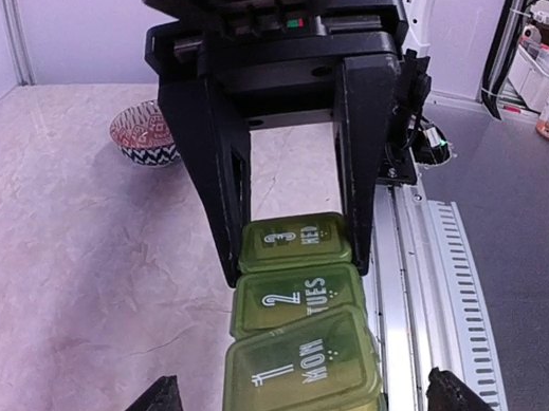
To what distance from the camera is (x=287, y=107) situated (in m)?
0.165

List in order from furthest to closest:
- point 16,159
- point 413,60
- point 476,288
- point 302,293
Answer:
point 16,159, point 413,60, point 476,288, point 302,293

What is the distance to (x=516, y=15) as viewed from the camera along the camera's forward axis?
51.4cm

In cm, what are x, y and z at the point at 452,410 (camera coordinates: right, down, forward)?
(4.2, 4.9, 7.3)

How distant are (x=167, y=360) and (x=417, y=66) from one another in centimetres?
40.8

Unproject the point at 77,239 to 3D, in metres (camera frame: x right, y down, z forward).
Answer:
(-0.216, 0.036, 0.371)

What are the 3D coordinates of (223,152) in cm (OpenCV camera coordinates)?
(-1.8, -1.8, 12.9)

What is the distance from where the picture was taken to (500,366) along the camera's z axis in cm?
27.3

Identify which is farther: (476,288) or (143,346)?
(476,288)

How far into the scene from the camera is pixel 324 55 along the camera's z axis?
0.382 feet

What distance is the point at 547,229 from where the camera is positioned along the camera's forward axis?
1.316ft

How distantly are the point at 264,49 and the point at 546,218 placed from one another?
18.99 inches

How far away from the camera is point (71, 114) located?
0.566m

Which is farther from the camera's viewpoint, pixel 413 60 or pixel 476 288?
pixel 413 60

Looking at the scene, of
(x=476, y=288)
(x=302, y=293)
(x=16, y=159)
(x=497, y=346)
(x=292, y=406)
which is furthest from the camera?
(x=16, y=159)

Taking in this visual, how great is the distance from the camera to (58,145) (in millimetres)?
499

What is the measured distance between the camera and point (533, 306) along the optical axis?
31.7cm

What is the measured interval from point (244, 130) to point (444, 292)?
27.2 centimetres

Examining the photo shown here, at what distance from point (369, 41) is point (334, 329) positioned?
0.302ft

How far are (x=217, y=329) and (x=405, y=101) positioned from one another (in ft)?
1.153

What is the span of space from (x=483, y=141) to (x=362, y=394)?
59.0 centimetres

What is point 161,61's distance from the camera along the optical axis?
0.134 m

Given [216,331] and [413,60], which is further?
[413,60]
